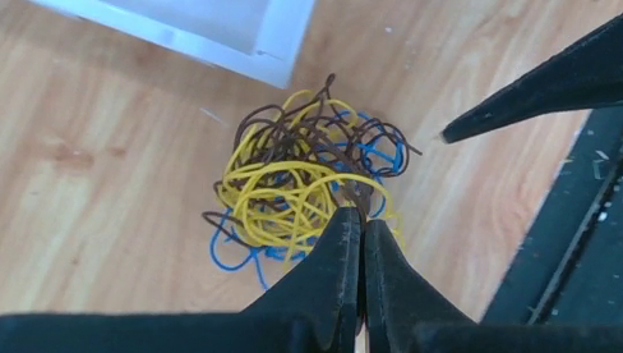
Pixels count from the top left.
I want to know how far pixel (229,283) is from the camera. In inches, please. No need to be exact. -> 14 in
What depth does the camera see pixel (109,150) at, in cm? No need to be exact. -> 37 cm
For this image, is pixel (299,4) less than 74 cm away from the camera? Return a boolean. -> True
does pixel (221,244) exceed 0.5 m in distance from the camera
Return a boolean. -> False
